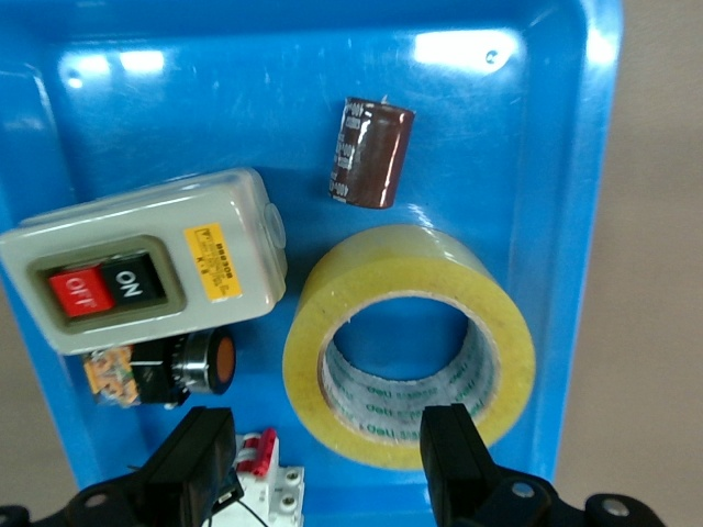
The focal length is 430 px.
* **distance from fingertips to the tape @ (363, 414):** 46 mm
* **alignment offset from the gripper's centerline to the blue tray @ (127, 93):** 90 mm left and 137 mm up
